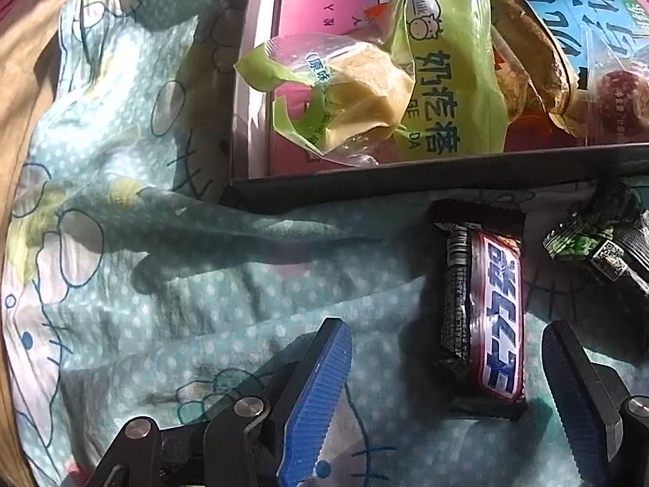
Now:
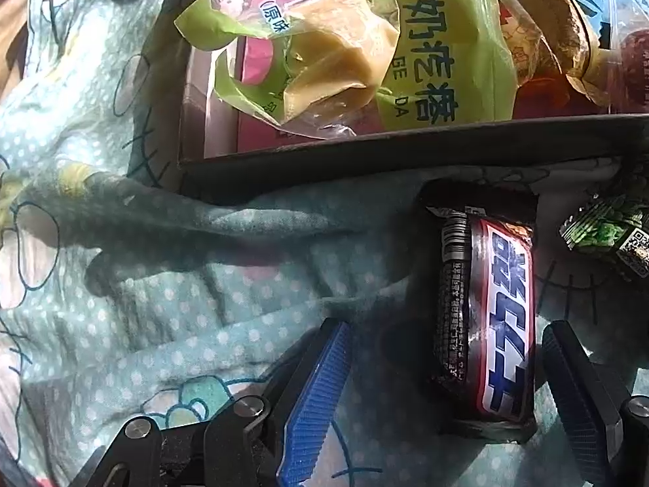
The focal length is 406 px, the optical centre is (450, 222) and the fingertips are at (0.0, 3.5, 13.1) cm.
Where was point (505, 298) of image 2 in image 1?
[499, 296]
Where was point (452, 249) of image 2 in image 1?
[456, 256]
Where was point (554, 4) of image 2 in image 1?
[540, 50]
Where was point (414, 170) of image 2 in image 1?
[423, 192]
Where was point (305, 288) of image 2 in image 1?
[330, 283]
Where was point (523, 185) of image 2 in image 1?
[514, 205]
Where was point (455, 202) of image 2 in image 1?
[457, 219]
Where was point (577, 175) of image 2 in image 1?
[559, 196]
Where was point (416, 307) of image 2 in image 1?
[425, 303]
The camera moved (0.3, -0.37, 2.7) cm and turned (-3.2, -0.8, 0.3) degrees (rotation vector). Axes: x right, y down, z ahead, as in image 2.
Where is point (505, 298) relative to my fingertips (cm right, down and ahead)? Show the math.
In image 1: (499, 296)
Lens distortion: small
Without the rotation = (499, 296) rotated by (3.2, 0.8, -0.3) degrees = (505, 273)
Shift in y = 273 - 298 = -25 px
Pixels from centre = 273 - 222 = 51 px
Depth = (focal length * move down - pixels from centre * move ahead) / shift = (406 * (-0.37) - 51 * 2.7) / (-25) = (-150.22 - 137.7) / (-25) = -287.92 / (-25) = 11.5 cm
Right of the camera = (x - centre x) * depth / focal length = (505 - 450) * 11.5 / 406 = 1.6 cm
Down from the camera = (y - centre y) * depth / focal length = (298 - 222) * 11.5 / 406 = 2.2 cm
From the fingertips = (right, down, depth) - fingertips = (1.6, 2.2, 11.5) - (0.0, 3.5, 13.1) = (1.6, -1.3, -1.6) cm
Is that point where the fingertips would close? maybe
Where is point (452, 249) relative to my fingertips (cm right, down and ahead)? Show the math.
In image 1: (456, 256)
Lens distortion: small
Without the rotation = (456, 256) rotated by (3.2, 0.8, -0.3) degrees = (462, 233)
Shift in y = 233 - 249 = -16 px
Pixels from centre = 233 - 222 = 11 px
Depth = (focal length * move down - pixels from centre * move ahead) / shift = (406 * (-0.37) - 11 * 2.7) / (-16) = (-150.22 - 29.7) / (-16) = -179.92 / (-16) = 11.2 cm
Right of the camera = (x - centre x) * depth / focal length = (452 - 450) * 11.2 / 406 = 0.1 cm
Down from the camera = (y - centre y) * depth / focal length = (249 - 222) * 11.2 / 406 = 0.7 cm
From the fingertips = (right, down, depth) - fingertips = (0.1, 0.7, 11.2) - (0.0, 3.5, 13.1) = (0.1, -2.8, -1.9) cm
Is that point where the fingertips would close? no
